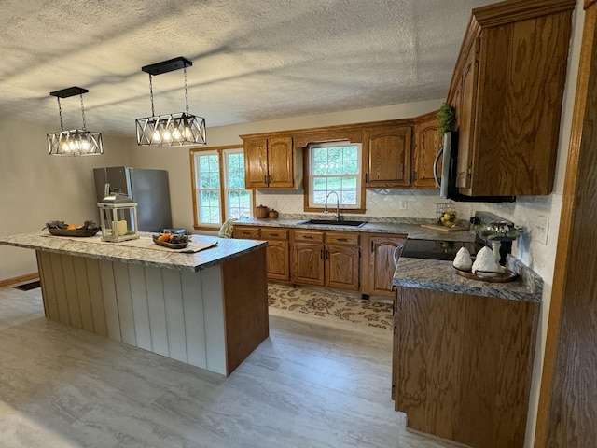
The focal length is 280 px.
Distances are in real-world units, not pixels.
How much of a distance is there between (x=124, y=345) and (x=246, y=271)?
1364 millimetres

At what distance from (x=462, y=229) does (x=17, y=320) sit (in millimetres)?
4864

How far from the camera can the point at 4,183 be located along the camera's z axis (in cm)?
396

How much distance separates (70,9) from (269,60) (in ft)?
4.06

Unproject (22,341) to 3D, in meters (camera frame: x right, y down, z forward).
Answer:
(-2.54, 1.08, 2.57)

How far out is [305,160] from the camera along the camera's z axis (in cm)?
413

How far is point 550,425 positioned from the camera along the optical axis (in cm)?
115

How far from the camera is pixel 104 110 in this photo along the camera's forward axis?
11.8ft

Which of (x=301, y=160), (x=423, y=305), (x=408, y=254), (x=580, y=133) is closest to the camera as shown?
(x=580, y=133)

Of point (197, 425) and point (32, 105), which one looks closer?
point (197, 425)

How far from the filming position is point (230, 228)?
386 centimetres

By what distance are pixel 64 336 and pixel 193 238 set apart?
63.1 inches

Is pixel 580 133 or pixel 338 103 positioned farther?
pixel 338 103

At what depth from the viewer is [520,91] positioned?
48.0 inches

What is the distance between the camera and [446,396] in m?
1.51

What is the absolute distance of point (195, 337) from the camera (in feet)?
7.12

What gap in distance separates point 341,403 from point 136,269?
6.20 ft

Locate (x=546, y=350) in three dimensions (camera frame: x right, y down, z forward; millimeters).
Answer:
(1047, 534, 1182)

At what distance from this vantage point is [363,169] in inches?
143

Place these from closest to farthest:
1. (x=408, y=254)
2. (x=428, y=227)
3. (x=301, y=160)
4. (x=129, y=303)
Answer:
(x=408, y=254) → (x=129, y=303) → (x=428, y=227) → (x=301, y=160)

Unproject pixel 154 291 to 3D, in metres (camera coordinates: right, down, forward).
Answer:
(-1.19, 0.56, 2.30)

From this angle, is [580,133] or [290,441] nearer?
[580,133]

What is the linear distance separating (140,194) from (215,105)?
229 cm
